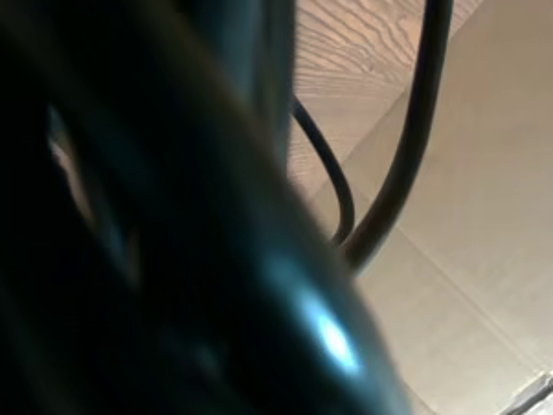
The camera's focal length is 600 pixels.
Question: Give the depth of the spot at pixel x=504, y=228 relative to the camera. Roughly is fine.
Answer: about 82 centimeters

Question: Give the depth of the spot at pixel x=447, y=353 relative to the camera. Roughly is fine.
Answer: about 88 centimeters

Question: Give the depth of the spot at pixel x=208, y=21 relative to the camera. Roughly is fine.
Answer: about 7 centimeters

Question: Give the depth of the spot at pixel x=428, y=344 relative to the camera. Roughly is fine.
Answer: about 89 centimeters

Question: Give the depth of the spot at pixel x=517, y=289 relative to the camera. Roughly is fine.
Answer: about 82 centimeters

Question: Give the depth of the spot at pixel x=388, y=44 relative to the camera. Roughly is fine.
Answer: about 61 centimeters

